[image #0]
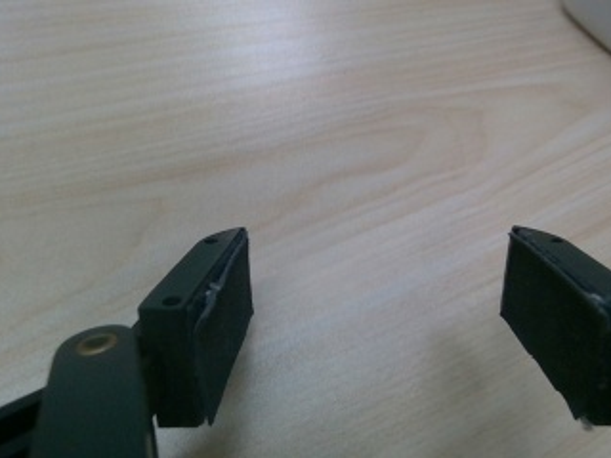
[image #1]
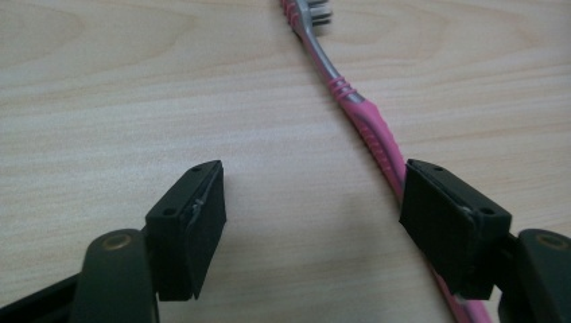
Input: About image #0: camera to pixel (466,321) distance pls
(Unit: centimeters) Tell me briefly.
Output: Pixel (466,321) sits about 11.7 cm away.
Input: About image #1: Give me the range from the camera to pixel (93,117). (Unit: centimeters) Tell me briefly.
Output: The depth is 10.9 cm.
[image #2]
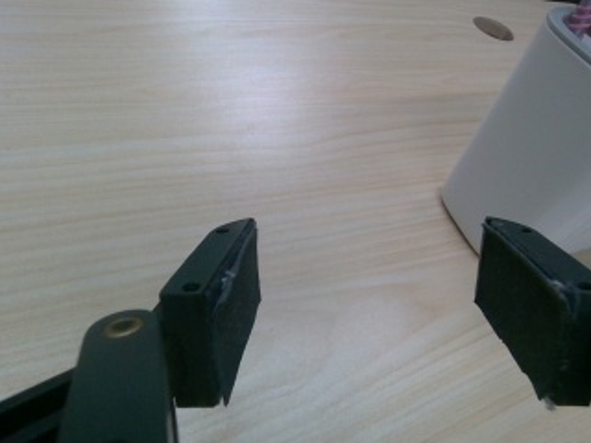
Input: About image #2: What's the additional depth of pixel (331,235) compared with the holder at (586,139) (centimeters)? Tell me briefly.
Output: Estimated 6.0 cm.
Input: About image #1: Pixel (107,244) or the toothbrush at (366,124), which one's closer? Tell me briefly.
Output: Looks like pixel (107,244).
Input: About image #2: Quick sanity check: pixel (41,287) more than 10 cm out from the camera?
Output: yes
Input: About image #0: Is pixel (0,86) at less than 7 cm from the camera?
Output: no
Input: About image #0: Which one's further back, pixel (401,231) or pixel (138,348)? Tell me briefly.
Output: pixel (401,231)
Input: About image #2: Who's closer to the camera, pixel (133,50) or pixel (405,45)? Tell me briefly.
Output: Pixel (133,50), I think.
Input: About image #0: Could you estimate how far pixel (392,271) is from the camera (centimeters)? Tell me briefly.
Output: Its depth is about 12.4 cm.
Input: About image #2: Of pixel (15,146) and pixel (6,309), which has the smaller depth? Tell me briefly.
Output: Pixel (6,309), by the look of it.
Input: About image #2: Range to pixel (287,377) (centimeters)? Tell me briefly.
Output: I'd estimate 16.2 cm.
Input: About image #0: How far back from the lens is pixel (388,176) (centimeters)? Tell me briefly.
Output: Around 14.2 cm.
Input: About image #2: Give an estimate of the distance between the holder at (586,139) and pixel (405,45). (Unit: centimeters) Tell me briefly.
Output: Best guess: 24.1 cm.
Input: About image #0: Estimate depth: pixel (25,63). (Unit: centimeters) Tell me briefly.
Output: The camera is 15.3 cm from pixel (25,63).
